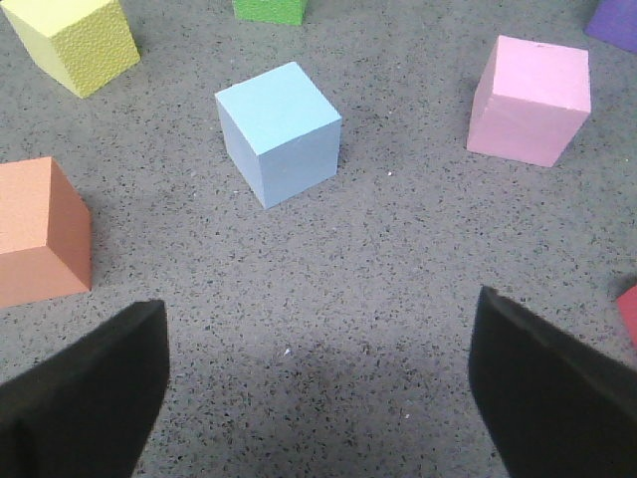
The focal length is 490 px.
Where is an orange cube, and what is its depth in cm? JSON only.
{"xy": [45, 216], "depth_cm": 26.3}
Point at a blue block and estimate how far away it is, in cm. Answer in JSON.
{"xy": [280, 123], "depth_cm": 30.1}
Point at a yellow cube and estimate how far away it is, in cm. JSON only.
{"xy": [78, 40], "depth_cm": 35.8}
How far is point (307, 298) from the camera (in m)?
0.31
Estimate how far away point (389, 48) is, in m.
0.43
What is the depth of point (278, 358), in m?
0.29
